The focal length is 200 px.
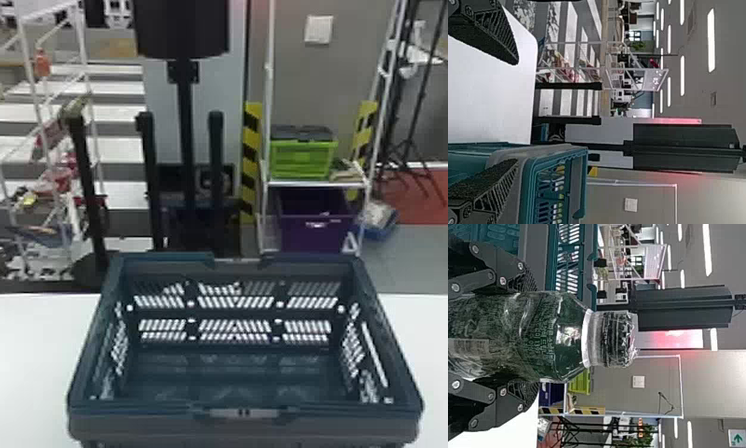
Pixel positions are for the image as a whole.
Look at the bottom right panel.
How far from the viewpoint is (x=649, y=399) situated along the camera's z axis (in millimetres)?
2103

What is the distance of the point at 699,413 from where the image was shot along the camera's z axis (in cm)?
199.1

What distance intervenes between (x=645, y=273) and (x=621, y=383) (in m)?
1.302

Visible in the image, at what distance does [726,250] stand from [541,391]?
374.1 cm

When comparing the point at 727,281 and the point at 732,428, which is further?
the point at 727,281

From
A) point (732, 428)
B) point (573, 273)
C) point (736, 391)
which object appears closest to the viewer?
point (573, 273)

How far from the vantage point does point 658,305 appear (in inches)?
57.81

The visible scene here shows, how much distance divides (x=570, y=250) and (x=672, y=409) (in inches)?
76.28

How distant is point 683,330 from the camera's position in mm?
2153

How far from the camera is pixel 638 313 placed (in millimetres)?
1531

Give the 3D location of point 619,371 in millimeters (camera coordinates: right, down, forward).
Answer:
(254, 384, 2213)

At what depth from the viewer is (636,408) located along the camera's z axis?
2123 mm

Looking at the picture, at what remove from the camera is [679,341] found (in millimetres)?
2156

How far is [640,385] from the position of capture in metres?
2.133

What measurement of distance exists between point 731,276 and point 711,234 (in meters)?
1.488

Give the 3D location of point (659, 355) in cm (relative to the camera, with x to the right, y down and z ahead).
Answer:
(68.4, 20.8, 215.1)

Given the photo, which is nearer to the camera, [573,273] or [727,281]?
[573,273]

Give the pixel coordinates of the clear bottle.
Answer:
[545, 336]
